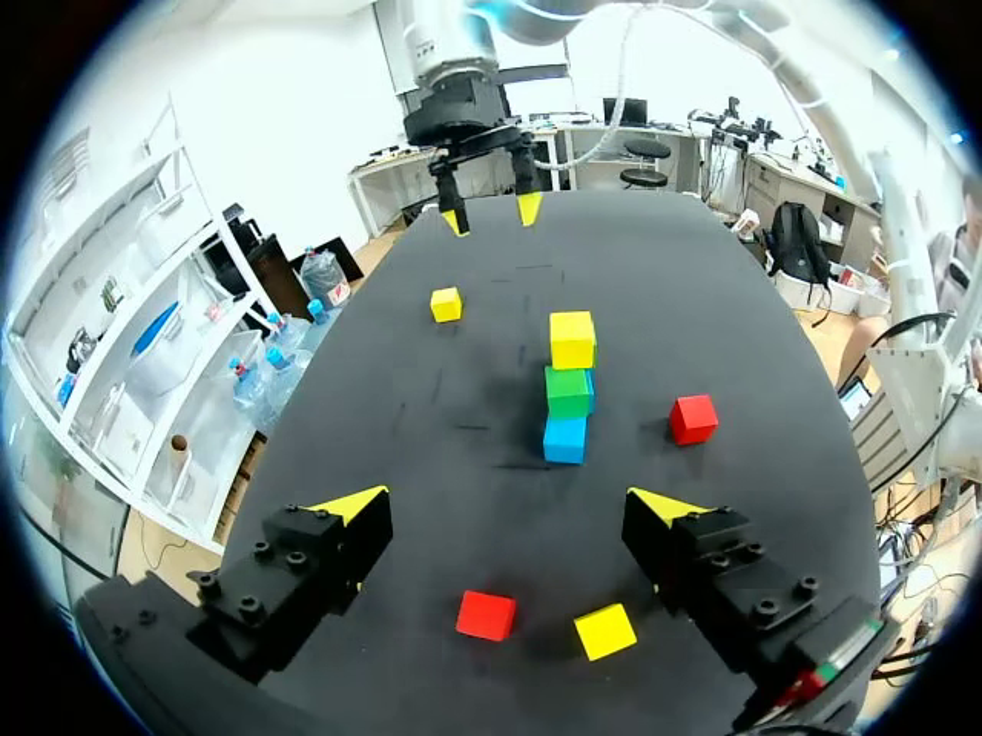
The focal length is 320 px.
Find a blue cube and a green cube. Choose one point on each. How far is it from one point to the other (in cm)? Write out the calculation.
Blue cube: pixel (563, 443), depth ≈ 23.2 cm
Green cube: pixel (568, 387), depth ≈ 22.7 cm
Difference in the image plane ≈ 4.2 cm
Depth difference = 23.2 − 22.7 = 0.5 cm
Straight-line distance = √(difference in the image plane² + depth difference²) = √(4.2² + 0.5²) = 4.2 cm
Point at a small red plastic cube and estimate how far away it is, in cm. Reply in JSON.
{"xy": [485, 617], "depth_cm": 15.7}
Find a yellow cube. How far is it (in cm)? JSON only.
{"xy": [605, 629], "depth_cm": 14.1}
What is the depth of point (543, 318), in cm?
37.3
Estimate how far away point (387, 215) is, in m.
2.794
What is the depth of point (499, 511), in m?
0.235
